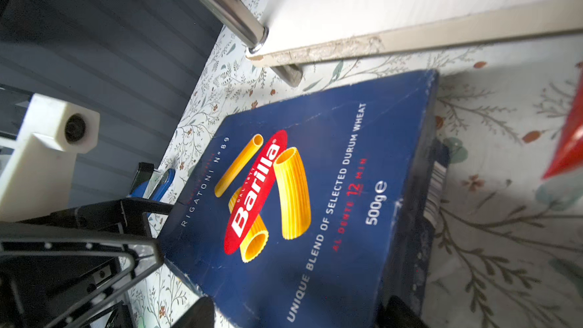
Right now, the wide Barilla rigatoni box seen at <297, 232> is 1.2in from the gripper tips.
